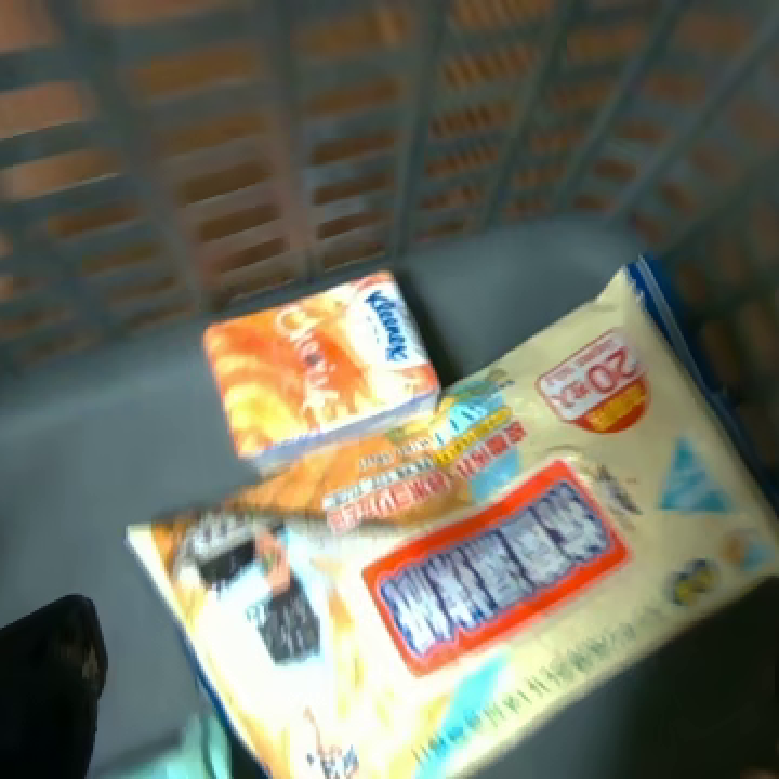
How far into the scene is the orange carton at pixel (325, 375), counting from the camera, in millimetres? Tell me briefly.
Along the camera's viewing axis, the orange carton at pixel (325, 375) is 245 mm out.
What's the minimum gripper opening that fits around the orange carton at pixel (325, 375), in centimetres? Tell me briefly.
To grasp the orange carton at pixel (325, 375), the gripper must open about 7 cm.
